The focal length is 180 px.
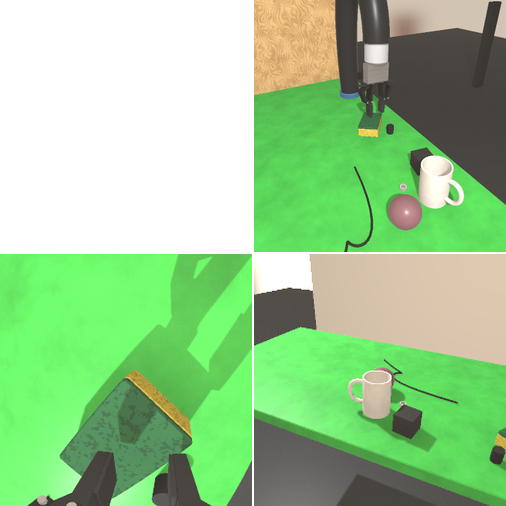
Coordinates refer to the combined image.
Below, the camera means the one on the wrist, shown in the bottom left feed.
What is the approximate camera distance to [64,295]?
0.14 m

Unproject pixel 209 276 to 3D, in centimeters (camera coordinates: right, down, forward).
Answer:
(5.8, -7.9, 11.1)

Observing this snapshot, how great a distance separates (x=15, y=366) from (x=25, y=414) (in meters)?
0.06

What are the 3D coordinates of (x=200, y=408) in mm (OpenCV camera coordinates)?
(60, 22, 135)

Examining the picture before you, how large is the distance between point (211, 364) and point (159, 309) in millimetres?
57

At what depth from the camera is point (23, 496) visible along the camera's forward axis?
0.25 meters

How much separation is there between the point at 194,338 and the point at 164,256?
0.228 ft

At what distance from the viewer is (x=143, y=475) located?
0.12 metres

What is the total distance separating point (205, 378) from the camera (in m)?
0.13

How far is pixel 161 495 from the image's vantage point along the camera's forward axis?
13.4 cm

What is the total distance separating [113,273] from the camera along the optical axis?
0.423ft

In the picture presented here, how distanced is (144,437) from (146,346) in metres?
0.07

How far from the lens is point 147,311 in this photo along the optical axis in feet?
0.42

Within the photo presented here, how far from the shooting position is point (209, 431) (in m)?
0.14
